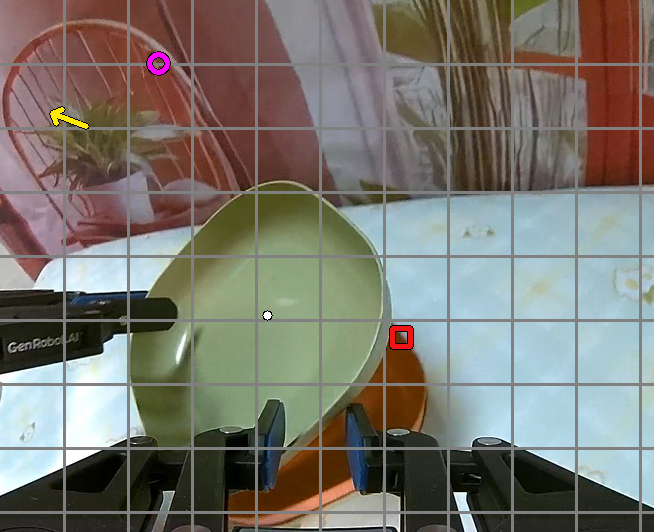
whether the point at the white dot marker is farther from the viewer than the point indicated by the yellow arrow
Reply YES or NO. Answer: NO
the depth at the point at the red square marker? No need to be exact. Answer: 24 centimetres
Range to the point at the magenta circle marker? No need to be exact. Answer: 42 centimetres
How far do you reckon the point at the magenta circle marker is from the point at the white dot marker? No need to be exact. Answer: 38 centimetres
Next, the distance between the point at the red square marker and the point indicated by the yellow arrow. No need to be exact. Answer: 58 centimetres
